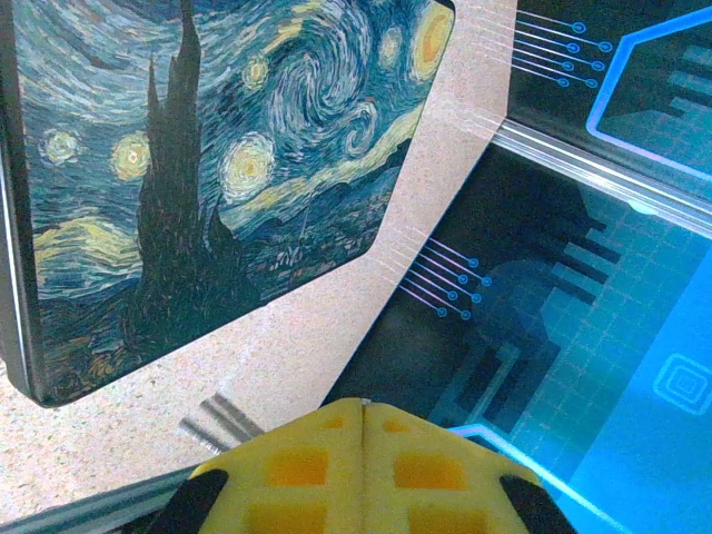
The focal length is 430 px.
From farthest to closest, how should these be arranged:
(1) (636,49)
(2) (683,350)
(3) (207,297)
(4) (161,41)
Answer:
(2) (683,350) → (1) (636,49) → (3) (207,297) → (4) (161,41)

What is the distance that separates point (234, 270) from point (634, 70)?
0.61 metres

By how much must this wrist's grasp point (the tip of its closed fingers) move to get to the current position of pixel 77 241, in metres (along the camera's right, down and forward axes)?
(-0.088, -0.042, 0.040)

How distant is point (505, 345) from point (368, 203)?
1.866 ft

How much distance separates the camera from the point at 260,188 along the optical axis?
195mm

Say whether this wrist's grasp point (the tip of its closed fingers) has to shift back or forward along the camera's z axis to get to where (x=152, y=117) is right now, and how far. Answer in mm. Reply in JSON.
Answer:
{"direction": "forward", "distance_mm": 40}

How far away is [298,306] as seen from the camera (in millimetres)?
498

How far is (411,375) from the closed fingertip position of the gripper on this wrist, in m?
0.73

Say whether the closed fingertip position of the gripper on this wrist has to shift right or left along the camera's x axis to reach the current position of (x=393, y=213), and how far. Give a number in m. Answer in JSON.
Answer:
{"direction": "right", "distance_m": 0.050}

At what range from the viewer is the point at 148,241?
157mm

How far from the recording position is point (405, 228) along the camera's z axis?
668 millimetres

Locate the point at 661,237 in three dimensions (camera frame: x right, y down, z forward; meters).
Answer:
(0.529, -0.050, 0.742)

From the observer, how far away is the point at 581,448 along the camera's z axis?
70.1 cm

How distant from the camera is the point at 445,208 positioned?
795mm

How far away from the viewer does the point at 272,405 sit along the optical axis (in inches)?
23.17

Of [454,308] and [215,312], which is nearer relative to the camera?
[215,312]

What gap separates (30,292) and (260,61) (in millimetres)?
108

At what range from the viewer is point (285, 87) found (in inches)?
6.86

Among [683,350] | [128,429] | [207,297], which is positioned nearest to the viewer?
[207,297]

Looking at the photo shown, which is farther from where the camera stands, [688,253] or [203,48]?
[688,253]

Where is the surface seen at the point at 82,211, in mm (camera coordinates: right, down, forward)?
(-83, -17, 130)

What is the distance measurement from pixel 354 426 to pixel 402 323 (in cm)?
75.7

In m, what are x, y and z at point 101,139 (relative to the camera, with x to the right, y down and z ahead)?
(-0.073, -0.037, 0.124)

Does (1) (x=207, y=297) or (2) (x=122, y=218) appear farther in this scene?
(1) (x=207, y=297)

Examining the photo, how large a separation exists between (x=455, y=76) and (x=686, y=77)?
28.9 centimetres

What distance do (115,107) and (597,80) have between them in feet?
2.24

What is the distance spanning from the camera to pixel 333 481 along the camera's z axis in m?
0.06
